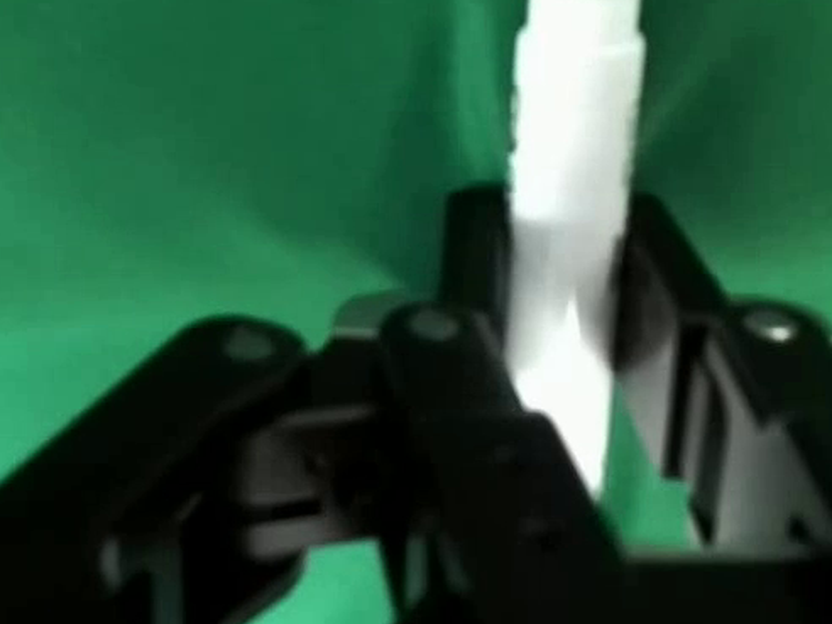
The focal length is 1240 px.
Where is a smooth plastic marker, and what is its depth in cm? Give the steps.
Location: (584, 51)
Edge pixels: (511, 225), (620, 235)
Size in pixels = √((620 - 511)² + (235 - 225)²) = 109 px
Real size ≈ 1.3 cm
Distance from the camera = focal length × real size / size in pixels = 1240 × 1.3 / 109 = 14.8 cm
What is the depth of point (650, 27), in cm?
16.4
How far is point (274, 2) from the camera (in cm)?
15.9
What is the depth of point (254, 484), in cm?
11.6
